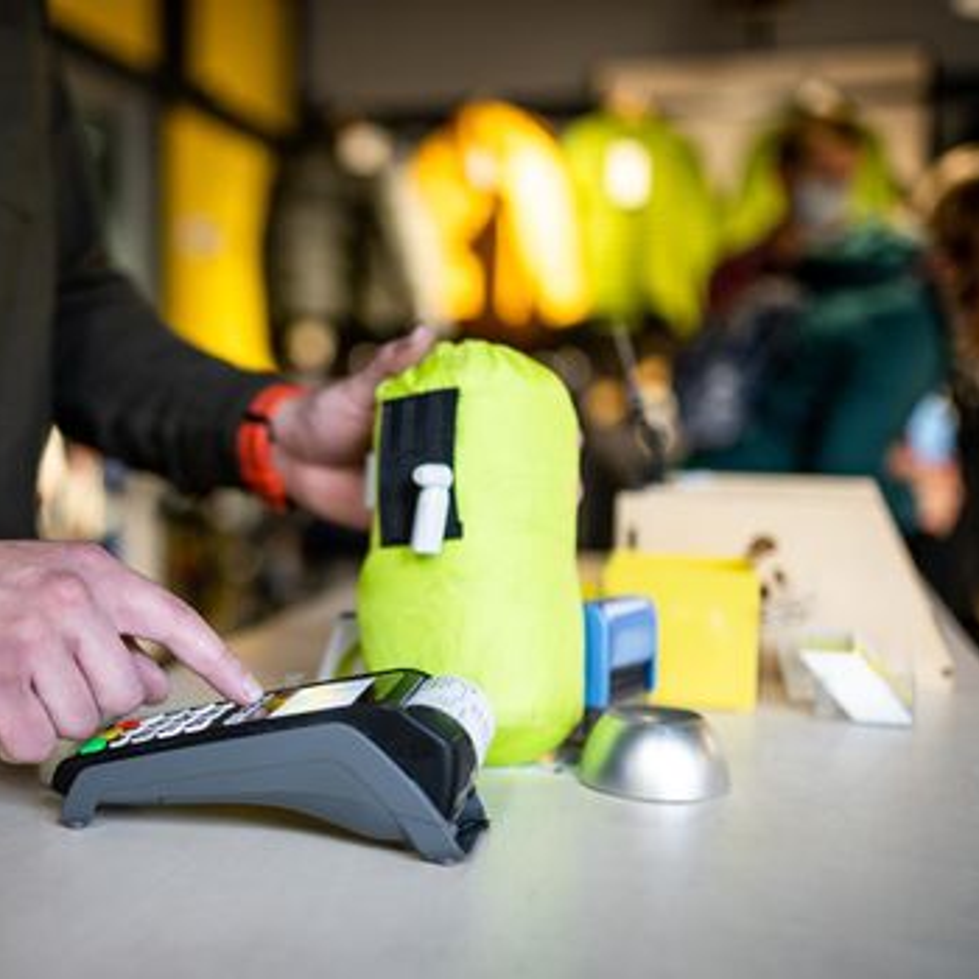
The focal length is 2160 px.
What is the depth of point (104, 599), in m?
0.99
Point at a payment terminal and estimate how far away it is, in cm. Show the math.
Location: (309, 759)
Endpoints: (57, 770), (482, 753)
Apparent size = √((482 - 57)² + (770 - 753)²) = 425 px
Physical size ≈ 19.1 cm
Depth = focal length · physical size / apparent size = 2160 · 19.1 / 425 = 97.1 cm
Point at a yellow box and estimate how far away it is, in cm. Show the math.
Location: (697, 625)
Endpoints: (655, 555), (745, 709)
Apparent size = √((745 - 655)² + (709 - 555)²) = 178 px
Physical size ≈ 10.3 cm
Depth = focal length · physical size / apparent size = 2160 · 10.3 / 178 = 125.0 cm
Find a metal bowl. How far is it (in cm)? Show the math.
Location: (653, 756)
Endpoints: (586, 748), (725, 765)
Apparent size = √((725 - 586)² + (765 - 748)²) = 140 px
Physical size ≈ 6.9 cm
Depth = focal length · physical size / apparent size = 2160 · 6.9 / 140 = 106.5 cm
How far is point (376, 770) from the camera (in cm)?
94.7
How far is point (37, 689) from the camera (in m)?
0.98
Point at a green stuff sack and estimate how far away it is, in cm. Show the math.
Location: (479, 538)
Endpoints: (457, 348), (507, 762)
Apparent size = √((507 - 457)² + (762 - 348)²) = 417 px
Physical size ≈ 21.2 cm
Depth = focal length · physical size / apparent size = 2160 · 21.2 / 417 = 109.8 cm
